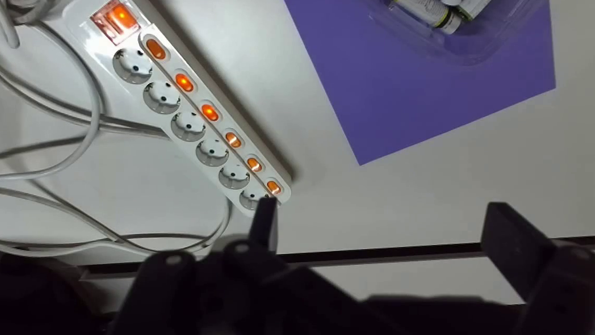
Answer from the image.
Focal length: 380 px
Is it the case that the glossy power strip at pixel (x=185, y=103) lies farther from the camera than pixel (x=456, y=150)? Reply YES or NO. NO
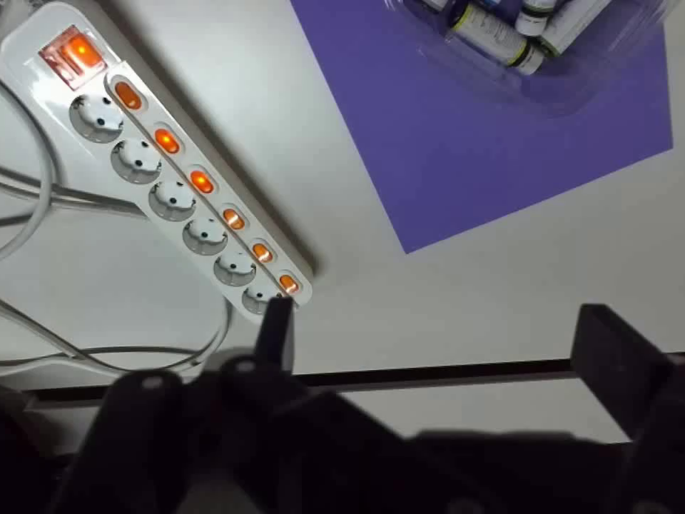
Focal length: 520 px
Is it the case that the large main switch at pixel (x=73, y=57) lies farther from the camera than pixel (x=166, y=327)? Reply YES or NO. NO
